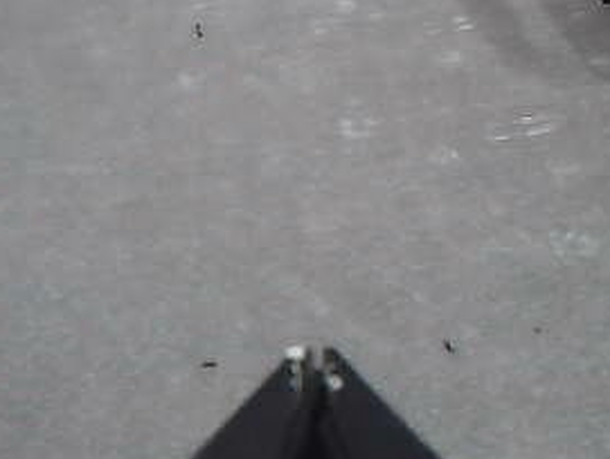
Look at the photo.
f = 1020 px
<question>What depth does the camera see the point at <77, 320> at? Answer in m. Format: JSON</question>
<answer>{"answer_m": 0.335}</answer>
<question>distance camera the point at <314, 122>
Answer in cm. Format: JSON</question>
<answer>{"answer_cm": 43.0}</answer>
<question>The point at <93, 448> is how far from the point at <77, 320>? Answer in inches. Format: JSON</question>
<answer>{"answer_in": 2.2}</answer>
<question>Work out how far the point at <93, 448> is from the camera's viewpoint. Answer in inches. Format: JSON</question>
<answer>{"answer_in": 11.4}</answer>
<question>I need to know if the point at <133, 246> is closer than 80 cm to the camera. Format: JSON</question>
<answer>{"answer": true}</answer>
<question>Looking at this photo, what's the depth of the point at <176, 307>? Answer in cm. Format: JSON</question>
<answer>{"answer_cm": 33.8}</answer>
